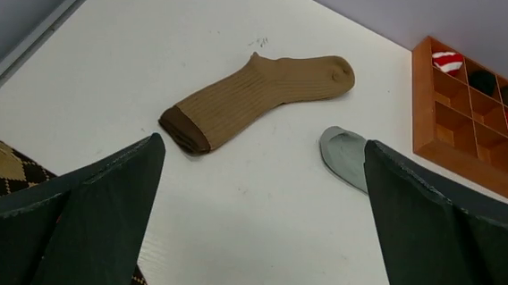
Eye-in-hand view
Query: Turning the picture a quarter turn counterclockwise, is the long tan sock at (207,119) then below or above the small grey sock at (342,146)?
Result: below
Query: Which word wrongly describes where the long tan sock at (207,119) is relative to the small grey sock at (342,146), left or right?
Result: right
